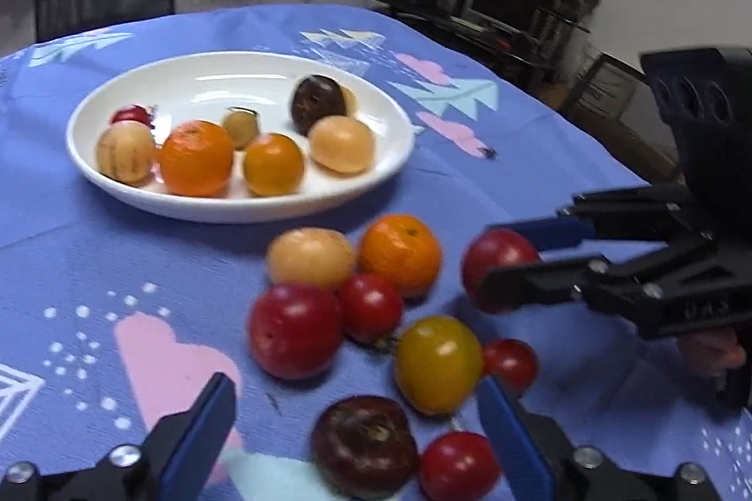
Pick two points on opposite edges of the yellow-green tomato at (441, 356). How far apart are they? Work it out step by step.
Actual span ≈ 4.0 cm
Opposite edges: (407, 401), (466, 326)
Apparent span = sqrt((466 - 407)^2 + (401 - 326)^2) = 95 px
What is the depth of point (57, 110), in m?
0.277
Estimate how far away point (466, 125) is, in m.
0.391
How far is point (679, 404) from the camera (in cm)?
18.7
